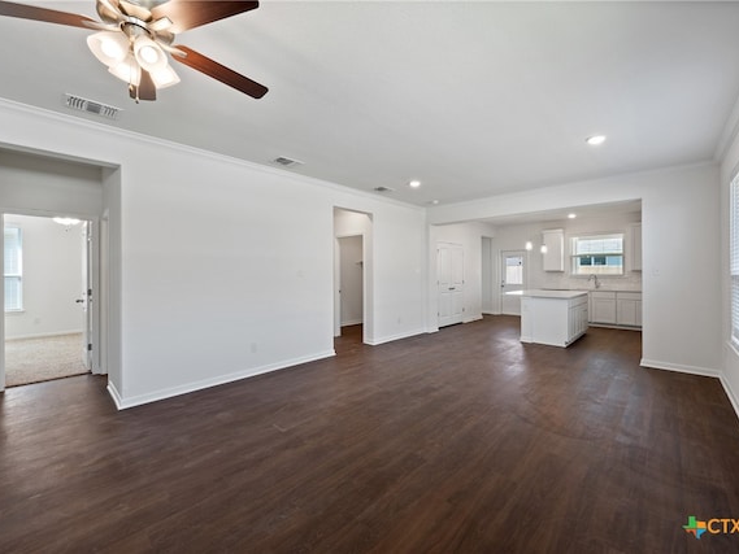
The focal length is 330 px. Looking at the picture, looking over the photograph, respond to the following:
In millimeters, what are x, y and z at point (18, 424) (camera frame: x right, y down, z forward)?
(-3121, 1320, 3046)

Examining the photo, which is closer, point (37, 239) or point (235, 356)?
point (235, 356)

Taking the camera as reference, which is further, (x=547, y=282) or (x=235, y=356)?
(x=547, y=282)

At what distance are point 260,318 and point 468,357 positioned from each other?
3140 millimetres

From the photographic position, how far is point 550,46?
1.98 metres

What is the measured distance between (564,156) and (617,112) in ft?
3.51

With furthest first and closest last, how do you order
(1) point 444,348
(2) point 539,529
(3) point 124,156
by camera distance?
1. (1) point 444,348
2. (3) point 124,156
3. (2) point 539,529

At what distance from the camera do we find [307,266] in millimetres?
4973

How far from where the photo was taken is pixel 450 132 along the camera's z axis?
129 inches

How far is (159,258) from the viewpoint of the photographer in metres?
3.58

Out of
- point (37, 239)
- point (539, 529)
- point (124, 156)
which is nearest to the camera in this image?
point (539, 529)

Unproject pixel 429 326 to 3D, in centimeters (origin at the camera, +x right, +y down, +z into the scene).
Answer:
(132, 108, 720)

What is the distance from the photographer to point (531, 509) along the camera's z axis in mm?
1871

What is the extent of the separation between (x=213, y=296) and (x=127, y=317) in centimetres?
84

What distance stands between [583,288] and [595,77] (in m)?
7.33

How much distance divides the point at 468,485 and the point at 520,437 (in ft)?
2.69

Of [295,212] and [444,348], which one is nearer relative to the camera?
[295,212]

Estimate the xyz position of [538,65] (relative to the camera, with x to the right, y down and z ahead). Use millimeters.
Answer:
(1128, -1410, 2167)

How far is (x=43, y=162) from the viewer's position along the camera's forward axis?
3.97m

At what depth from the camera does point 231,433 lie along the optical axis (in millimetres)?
2840

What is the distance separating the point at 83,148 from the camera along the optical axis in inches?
125

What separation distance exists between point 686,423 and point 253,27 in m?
4.47

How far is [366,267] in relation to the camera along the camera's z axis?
6.18 metres
